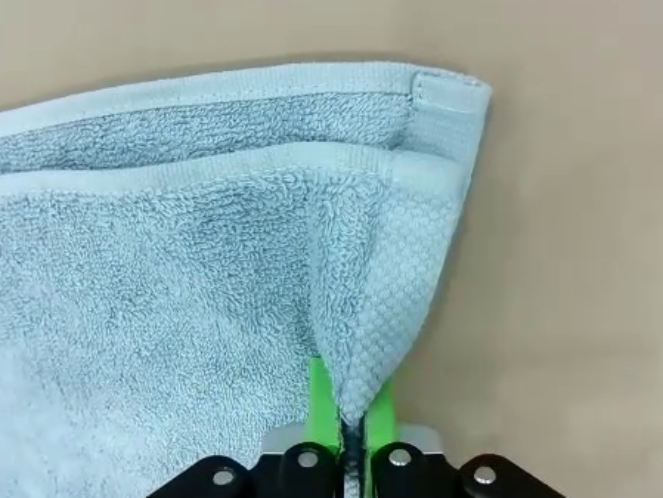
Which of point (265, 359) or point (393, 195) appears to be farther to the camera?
point (265, 359)

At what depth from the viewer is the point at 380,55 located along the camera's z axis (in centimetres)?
12.3

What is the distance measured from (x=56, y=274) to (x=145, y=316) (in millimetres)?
31

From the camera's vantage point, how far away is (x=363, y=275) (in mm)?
122

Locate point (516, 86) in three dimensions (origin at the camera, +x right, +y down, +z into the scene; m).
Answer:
(0.045, -0.039, 0.121)

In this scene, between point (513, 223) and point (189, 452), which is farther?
point (189, 452)

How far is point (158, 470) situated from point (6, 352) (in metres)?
0.069

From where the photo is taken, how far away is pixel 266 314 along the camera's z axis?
0.139 metres

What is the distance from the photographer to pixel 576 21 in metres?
0.112

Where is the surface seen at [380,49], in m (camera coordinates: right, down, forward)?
(0.012, -0.048, 0.123)

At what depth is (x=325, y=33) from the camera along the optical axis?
12.3 centimetres

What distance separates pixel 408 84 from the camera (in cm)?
11.8

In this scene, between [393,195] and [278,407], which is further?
[278,407]

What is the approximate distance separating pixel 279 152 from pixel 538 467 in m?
0.134

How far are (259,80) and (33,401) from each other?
0.465ft

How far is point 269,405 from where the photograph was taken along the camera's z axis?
15.0 cm

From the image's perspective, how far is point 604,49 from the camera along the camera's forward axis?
114 mm

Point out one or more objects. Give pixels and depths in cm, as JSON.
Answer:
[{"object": "terry cloth", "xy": [160, 266], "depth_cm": 13.9}]
